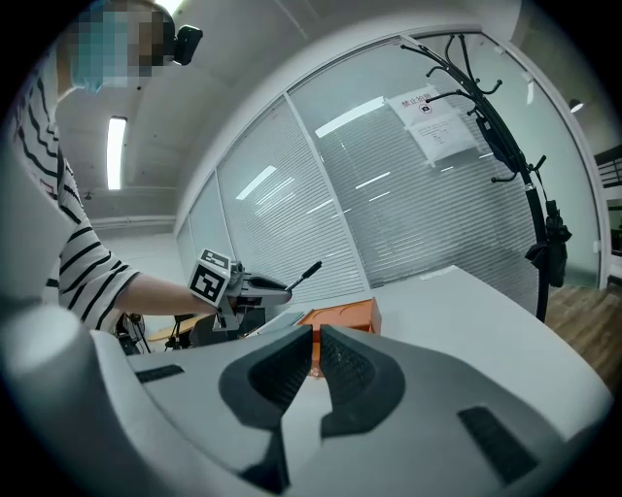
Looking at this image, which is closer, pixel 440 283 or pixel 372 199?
pixel 440 283

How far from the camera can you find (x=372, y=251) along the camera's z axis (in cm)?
76.0

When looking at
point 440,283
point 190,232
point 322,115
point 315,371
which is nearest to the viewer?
point 315,371

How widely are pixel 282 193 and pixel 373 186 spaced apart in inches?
23.93

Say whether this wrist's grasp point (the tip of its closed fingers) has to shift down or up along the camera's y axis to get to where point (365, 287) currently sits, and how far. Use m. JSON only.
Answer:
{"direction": "down", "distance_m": 0.148}

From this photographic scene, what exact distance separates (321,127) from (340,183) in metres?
0.432

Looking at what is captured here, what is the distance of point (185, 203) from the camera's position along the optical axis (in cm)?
193.4

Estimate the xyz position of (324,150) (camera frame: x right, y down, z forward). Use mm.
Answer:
(75, -628, 809)

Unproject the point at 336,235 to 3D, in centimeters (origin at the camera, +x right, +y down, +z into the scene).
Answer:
(14.3, -9.4, 84.1)

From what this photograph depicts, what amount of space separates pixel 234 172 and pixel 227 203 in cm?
31.5

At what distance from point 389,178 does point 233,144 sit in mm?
1497

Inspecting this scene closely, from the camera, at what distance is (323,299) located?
0.935 m

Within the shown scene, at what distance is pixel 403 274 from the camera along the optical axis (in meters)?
0.692

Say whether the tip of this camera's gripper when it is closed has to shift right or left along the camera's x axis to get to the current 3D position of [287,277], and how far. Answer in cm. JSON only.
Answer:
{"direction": "left", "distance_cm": 17.5}

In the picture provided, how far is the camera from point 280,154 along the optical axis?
37.64 inches

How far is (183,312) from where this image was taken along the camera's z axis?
0.725 feet

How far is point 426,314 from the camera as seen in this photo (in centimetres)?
34.2

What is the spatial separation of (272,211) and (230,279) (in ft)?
2.883

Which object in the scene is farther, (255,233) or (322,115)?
(255,233)

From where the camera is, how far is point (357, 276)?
81.3 centimetres

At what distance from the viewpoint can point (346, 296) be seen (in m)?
0.822

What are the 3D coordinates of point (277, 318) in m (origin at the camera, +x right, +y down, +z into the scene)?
(-0.203, 0.394, 0.805)

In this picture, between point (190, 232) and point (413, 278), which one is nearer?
point (413, 278)

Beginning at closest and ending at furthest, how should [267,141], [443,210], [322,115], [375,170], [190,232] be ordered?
[443,210] < [375,170] < [322,115] < [267,141] < [190,232]

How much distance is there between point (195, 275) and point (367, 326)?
1.242ft

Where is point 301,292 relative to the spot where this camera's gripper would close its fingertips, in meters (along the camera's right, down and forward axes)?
(-0.066, 0.237, 0.905)

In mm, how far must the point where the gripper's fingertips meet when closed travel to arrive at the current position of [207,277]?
198
